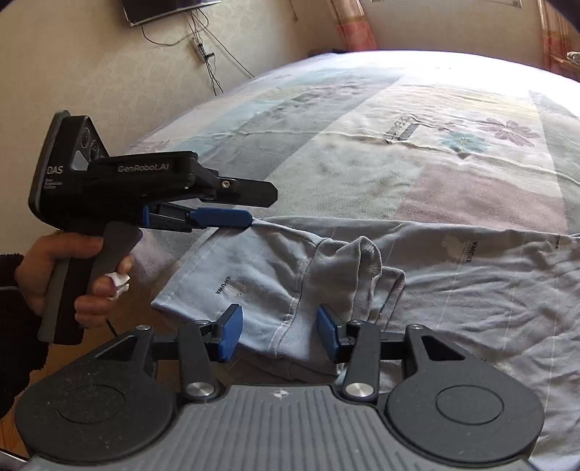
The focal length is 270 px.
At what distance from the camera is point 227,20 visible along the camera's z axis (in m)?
1.441

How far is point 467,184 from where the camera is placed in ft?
0.708

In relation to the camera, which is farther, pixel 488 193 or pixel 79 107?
pixel 79 107

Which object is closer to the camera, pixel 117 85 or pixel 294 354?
pixel 294 354

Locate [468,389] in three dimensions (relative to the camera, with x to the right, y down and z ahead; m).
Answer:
(0.047, 0.035, 0.048)

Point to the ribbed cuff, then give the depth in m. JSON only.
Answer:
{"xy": [362, 261], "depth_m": 0.148}

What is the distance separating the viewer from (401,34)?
1.611m

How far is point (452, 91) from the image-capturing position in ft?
1.337

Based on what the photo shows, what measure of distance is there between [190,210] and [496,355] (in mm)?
273

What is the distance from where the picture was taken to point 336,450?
0.038 m

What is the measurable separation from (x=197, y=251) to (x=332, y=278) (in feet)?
0.483

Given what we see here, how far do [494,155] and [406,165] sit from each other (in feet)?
0.405

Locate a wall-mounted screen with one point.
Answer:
(167, 11)

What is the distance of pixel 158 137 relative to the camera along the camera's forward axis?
0.834 meters

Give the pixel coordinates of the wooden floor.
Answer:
(90, 338)

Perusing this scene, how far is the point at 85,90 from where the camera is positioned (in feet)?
3.312

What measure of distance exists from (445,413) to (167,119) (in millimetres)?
1825

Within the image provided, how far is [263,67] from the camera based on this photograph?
1851 mm

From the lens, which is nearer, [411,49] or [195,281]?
[195,281]

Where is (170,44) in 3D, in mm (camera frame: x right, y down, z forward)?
(-706, -1313, 1257)
